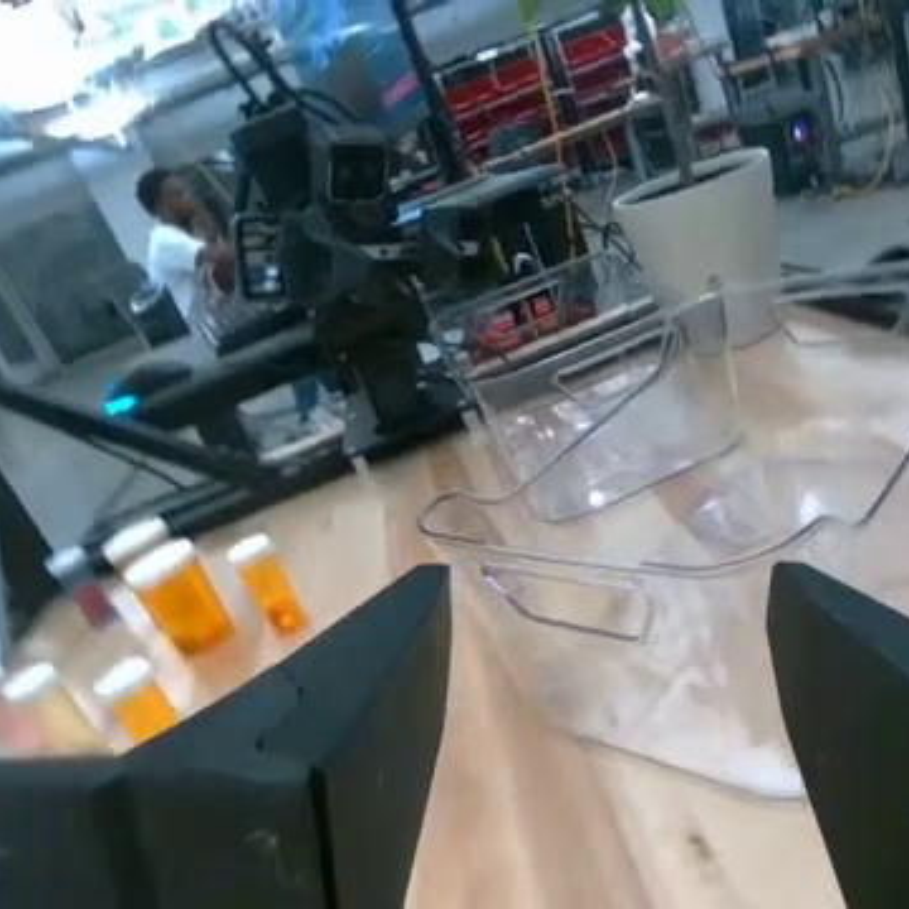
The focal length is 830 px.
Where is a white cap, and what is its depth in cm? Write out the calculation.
Position in the image: (167, 559)
Endpoints: (130, 582), (191, 546)
Size in pixels = √((191 - 130)² + (582 - 546)²) = 71 px
Physical size ≈ 4.2 cm
Depth = focal length × physical size / size in pixels = 830 × 4.2 / 71 = 49.1 cm
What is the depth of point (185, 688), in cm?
49.5
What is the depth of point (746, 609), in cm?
24.6
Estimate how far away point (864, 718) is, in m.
0.080
